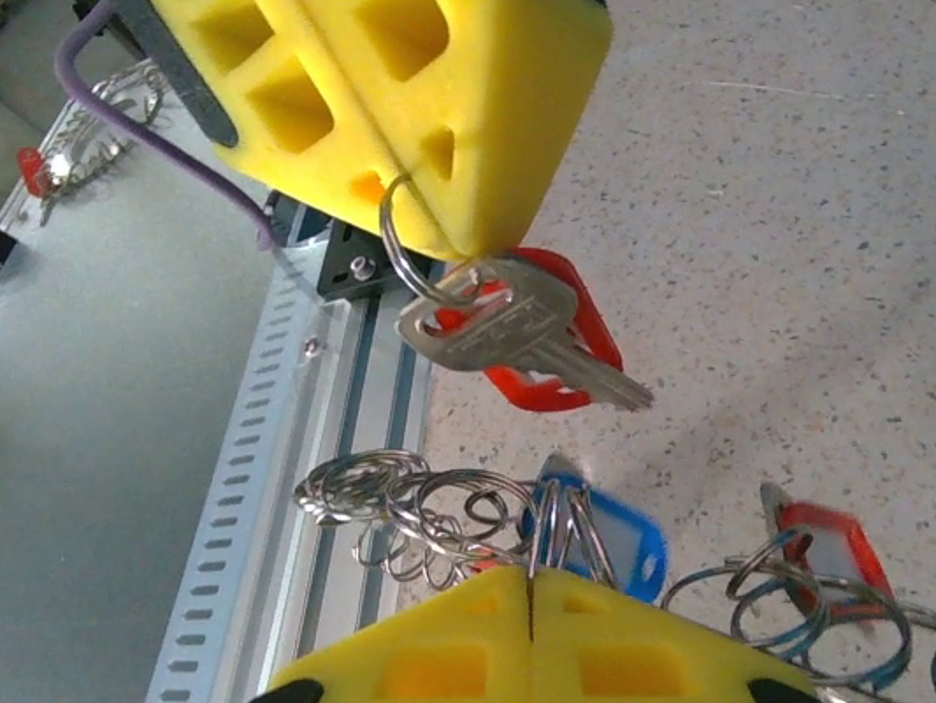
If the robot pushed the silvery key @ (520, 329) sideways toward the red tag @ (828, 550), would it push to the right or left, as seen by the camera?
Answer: right
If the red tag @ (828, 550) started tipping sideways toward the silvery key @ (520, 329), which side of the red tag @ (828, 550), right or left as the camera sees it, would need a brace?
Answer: left
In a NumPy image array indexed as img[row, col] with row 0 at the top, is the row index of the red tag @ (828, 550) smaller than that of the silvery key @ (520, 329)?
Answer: no
